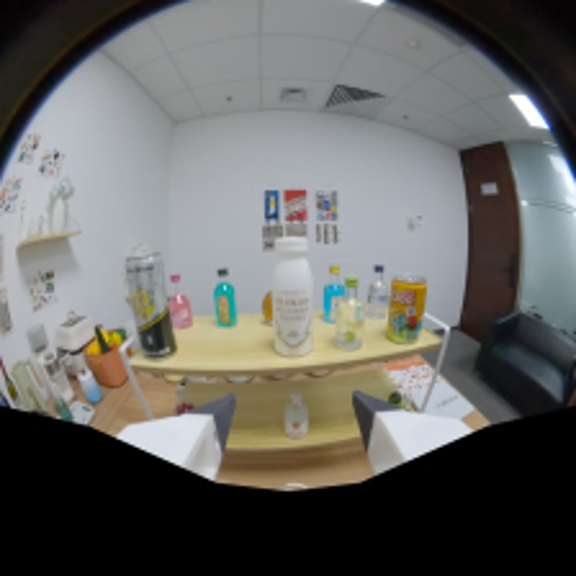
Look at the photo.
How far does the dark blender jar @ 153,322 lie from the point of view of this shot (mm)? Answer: 251 millimeters
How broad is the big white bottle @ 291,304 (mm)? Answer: 46 millimeters
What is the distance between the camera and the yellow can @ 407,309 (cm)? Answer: 27.7 centimeters
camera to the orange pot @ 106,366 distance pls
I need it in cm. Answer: 55.6 centimeters
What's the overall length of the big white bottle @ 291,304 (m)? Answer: 0.147 meters
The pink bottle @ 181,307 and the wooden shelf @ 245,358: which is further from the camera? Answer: the pink bottle
